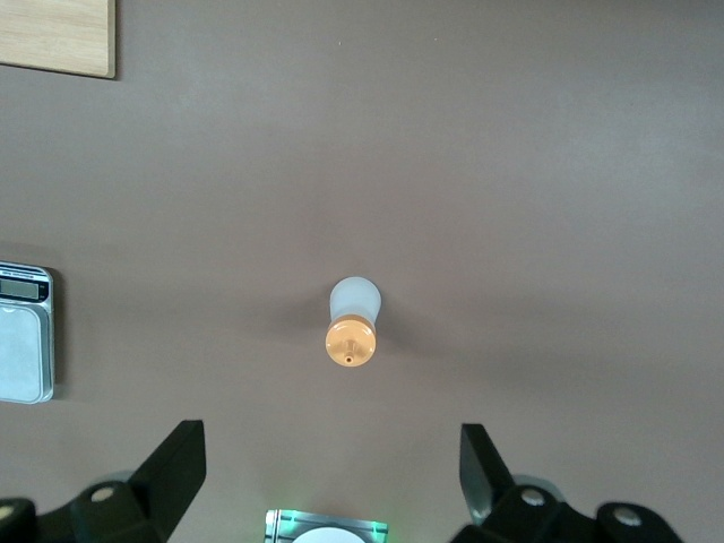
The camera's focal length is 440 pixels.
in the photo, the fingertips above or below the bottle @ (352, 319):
below
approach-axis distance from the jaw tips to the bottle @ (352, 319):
30.0 cm
